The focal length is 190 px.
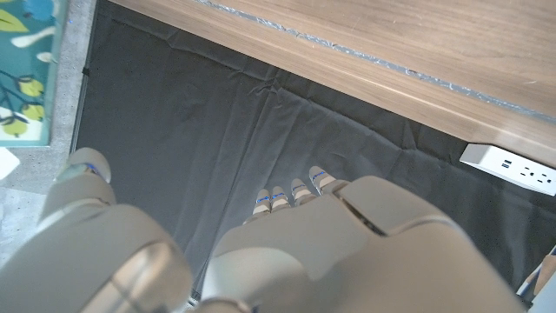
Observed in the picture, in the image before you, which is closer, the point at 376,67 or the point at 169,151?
the point at 376,67

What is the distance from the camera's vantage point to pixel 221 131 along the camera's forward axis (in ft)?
2.14

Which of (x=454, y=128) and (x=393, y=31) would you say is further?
(x=454, y=128)

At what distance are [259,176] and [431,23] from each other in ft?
1.71

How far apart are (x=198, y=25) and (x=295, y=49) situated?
301 millimetres

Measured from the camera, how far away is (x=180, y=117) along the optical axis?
0.69 metres

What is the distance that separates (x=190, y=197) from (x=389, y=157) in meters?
0.66

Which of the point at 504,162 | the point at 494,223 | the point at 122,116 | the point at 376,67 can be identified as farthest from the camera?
the point at 122,116

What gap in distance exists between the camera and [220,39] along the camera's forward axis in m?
0.55

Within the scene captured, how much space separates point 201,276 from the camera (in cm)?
73.0

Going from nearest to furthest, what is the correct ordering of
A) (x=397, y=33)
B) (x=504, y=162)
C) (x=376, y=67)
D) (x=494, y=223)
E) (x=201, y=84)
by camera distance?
(x=397, y=33)
(x=376, y=67)
(x=504, y=162)
(x=494, y=223)
(x=201, y=84)

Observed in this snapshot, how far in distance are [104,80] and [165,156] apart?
39.0 centimetres

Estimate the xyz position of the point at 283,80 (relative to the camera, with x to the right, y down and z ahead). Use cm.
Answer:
(3.0, -22.0, 58.0)

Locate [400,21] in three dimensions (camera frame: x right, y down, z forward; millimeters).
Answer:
(118, -119, 181)

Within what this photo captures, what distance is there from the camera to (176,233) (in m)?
0.74

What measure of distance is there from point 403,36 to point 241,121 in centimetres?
49.0

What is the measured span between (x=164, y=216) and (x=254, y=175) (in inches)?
16.11

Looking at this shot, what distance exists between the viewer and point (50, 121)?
782 millimetres

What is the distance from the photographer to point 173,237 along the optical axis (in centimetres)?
74.9

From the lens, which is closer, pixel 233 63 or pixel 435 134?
pixel 435 134

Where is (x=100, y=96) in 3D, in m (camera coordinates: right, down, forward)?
(-0.698, -0.240, 0.784)

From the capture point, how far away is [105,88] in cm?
77.3

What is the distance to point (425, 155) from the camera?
496 mm
